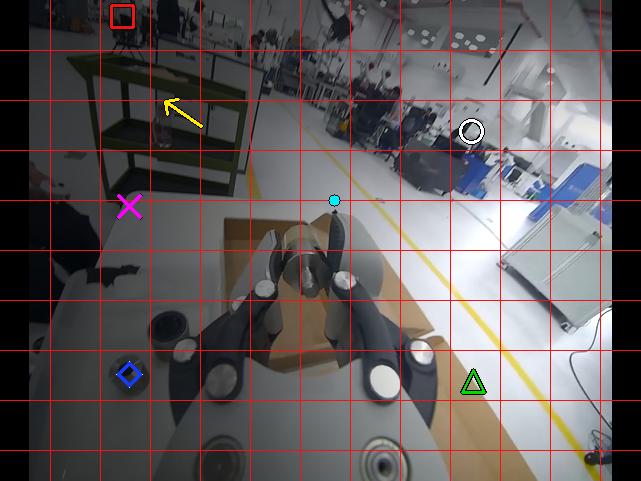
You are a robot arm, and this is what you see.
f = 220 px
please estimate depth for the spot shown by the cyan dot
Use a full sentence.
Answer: Looking through the camera, the spot shown by the cyan dot is about 2.15 metres away.
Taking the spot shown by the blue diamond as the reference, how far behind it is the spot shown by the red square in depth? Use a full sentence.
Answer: The spot shown by the red square is more remote from the camera than the spot shown by the blue diamond by 3.03 metres.
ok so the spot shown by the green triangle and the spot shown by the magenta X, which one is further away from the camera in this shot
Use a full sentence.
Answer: Of the pair the spot shown by the green triangle and the spot shown by the magenta X, the one farther out is the spot shown by the magenta X.
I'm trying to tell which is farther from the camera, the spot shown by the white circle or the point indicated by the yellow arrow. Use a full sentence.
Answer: Looking at the spot shown by the white circle and the point indicated by the yellow arrow, the one further back is the spot shown by the white circle.
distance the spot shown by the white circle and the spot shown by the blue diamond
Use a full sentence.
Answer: The spot shown by the white circle and the spot shown by the blue diamond sit about 3.90 metres from each other.
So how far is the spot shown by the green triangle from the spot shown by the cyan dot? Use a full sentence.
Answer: The real-world distance between the spot shown by the green triangle and the spot shown by the cyan dot is approximately 1.86 metres.
